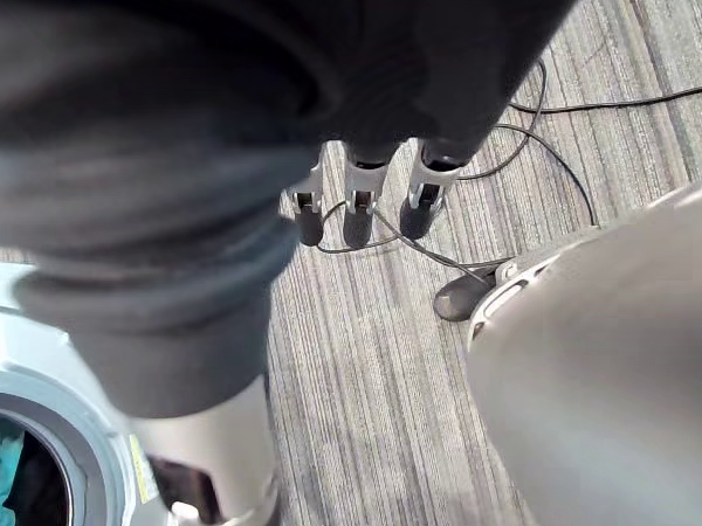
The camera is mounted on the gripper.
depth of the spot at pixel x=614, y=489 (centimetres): 12.8
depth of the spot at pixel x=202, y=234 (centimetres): 5.3
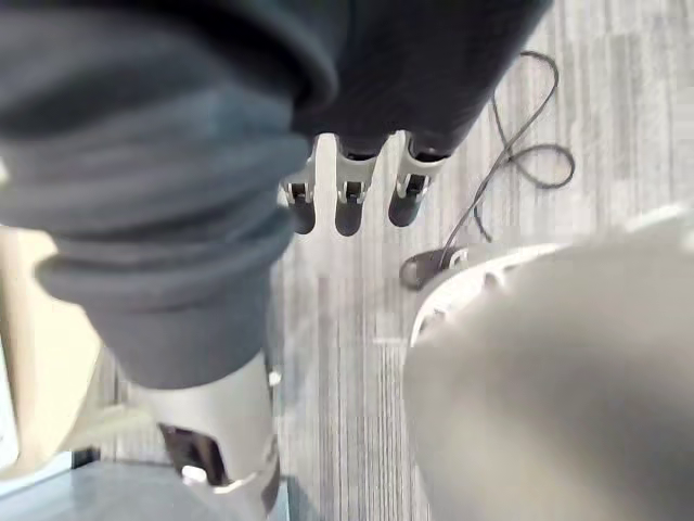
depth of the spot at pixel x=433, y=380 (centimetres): 13.6
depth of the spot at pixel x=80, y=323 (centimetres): 28.2
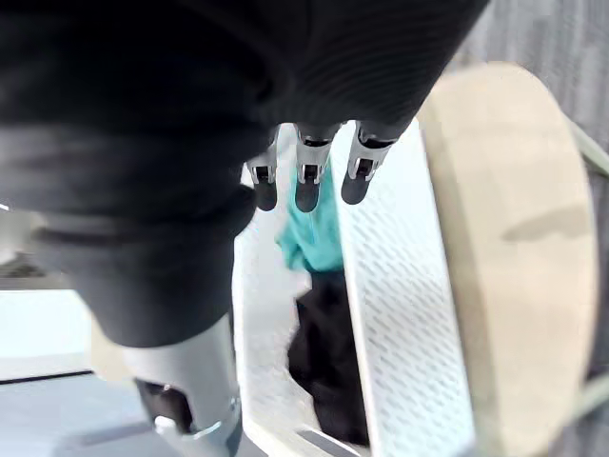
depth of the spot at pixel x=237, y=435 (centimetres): 8.7
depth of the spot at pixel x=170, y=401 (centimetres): 7.0
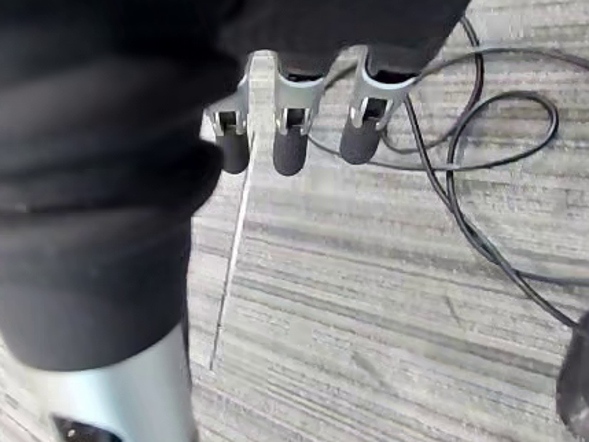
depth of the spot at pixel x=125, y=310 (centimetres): 6.0
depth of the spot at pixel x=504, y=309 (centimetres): 37.5
